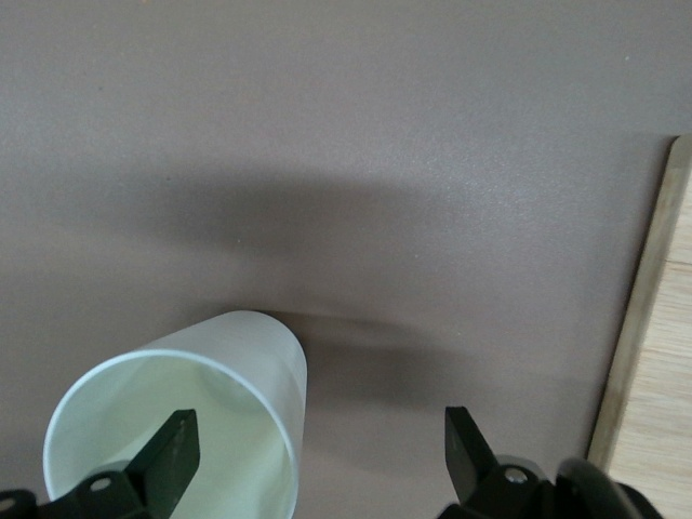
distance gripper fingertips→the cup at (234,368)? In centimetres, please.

I'd put it at 6.0 cm.

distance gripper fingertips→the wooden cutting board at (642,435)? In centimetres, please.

I'd put it at 13.8 cm.

